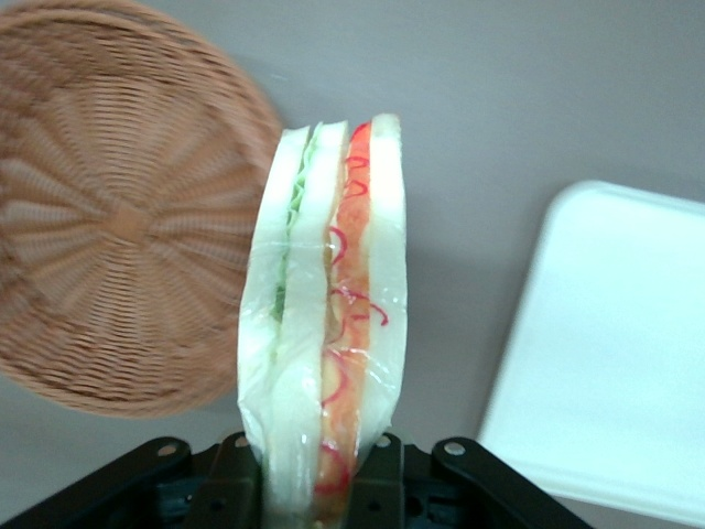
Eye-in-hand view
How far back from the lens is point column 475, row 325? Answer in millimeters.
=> Roughly 355 millimetres
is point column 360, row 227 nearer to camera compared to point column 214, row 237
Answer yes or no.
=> Yes
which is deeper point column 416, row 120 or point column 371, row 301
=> Point column 416, row 120
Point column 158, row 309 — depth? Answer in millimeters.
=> Roughly 351 millimetres
